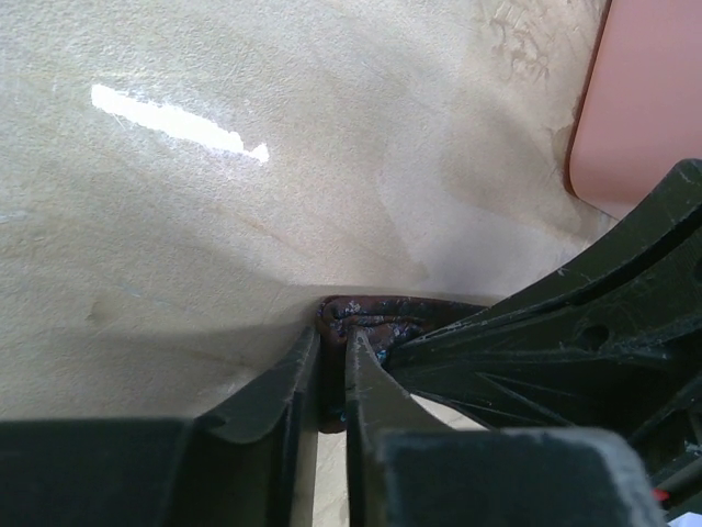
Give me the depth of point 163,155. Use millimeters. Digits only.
116
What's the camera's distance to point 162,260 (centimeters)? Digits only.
12.1
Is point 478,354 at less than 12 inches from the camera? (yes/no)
Yes.
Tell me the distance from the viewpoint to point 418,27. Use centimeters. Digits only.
16.0
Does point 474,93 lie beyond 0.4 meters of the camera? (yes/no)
No.
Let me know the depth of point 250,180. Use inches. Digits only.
5.2
